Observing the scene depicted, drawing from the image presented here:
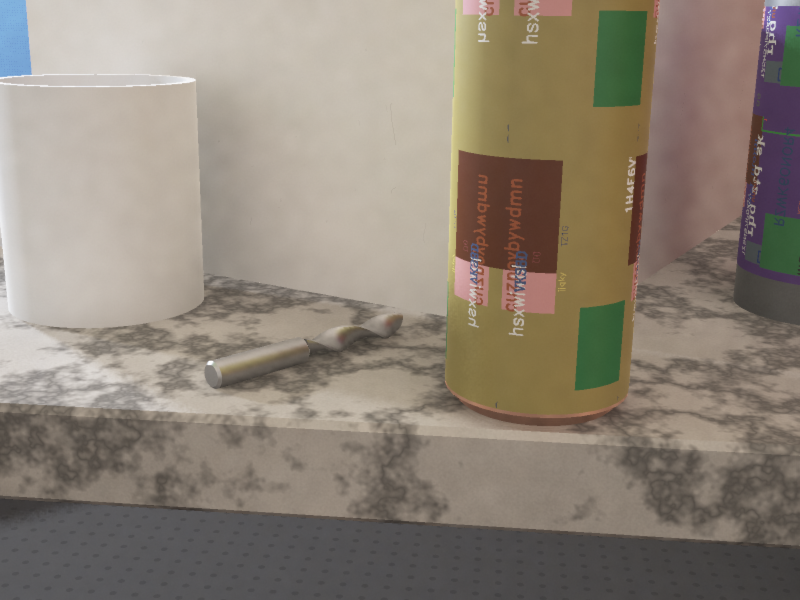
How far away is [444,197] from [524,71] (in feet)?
0.388

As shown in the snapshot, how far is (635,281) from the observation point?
0.279m

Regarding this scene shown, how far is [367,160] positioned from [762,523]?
18.9 cm

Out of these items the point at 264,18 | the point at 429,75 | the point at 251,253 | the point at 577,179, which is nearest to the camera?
the point at 577,179

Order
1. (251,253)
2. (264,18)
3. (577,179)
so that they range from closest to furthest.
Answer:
(577,179) < (264,18) < (251,253)

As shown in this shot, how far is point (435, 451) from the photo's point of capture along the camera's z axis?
277mm

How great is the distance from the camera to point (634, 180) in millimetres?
265

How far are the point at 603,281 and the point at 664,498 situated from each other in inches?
2.41

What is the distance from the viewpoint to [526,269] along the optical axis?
263 mm

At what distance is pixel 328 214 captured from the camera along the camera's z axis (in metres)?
0.394

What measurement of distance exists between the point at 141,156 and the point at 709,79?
0.885 feet

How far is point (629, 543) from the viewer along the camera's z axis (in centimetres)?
187.3

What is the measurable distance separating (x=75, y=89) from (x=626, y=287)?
0.623 ft

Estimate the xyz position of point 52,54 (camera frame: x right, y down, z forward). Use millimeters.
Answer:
(-154, -109, 451)

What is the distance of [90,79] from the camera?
1.311 feet

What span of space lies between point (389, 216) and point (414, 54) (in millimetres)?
60

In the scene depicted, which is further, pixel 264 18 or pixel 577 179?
pixel 264 18

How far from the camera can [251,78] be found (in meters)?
0.398

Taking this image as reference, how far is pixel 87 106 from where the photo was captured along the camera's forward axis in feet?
1.104

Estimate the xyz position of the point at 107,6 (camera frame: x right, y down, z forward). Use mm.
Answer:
(-123, -123, 428)

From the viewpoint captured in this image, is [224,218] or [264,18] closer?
[264,18]

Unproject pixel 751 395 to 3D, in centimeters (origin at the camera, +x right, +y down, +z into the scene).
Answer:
(10.4, 2.8, 30.3)

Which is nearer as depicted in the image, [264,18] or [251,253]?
[264,18]
